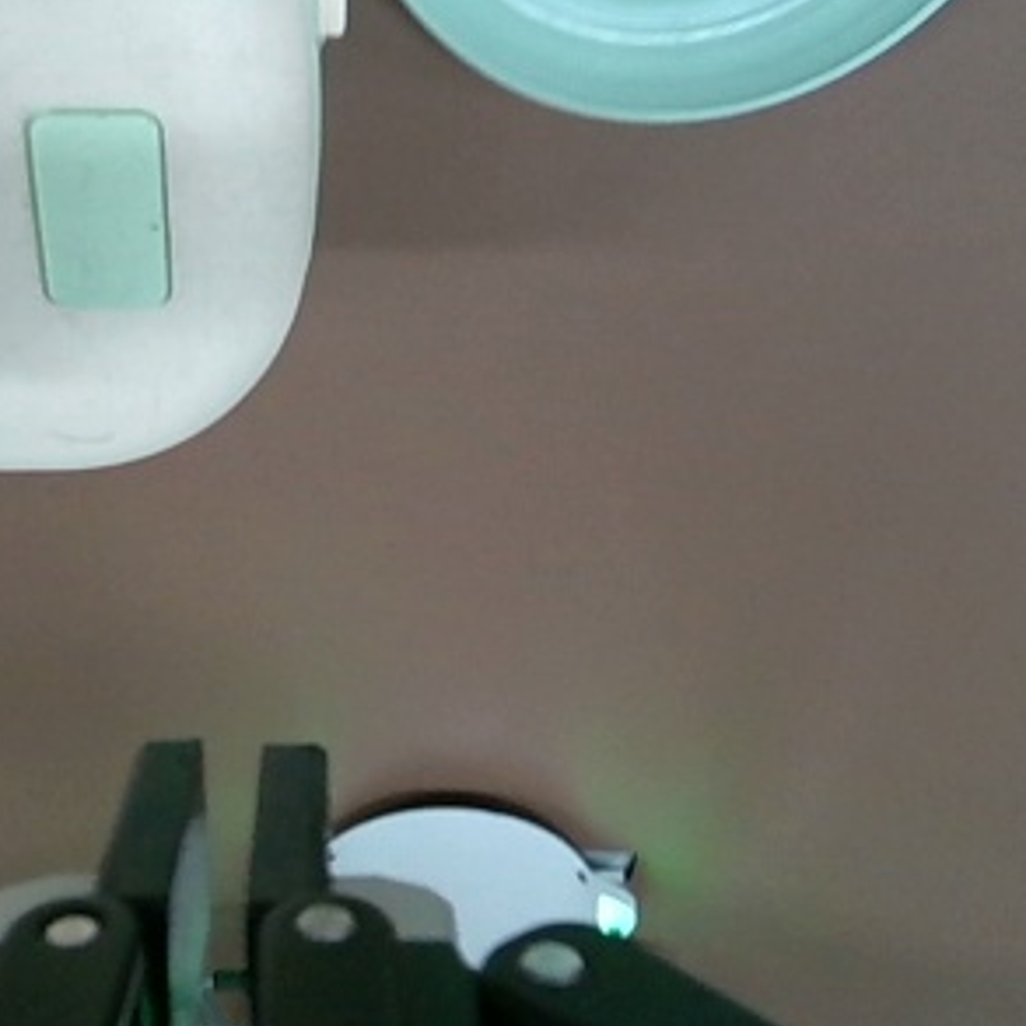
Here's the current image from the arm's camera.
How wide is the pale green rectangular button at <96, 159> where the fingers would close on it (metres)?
0.025 m.
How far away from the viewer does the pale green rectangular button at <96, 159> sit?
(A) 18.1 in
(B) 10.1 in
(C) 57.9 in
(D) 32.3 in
(B)
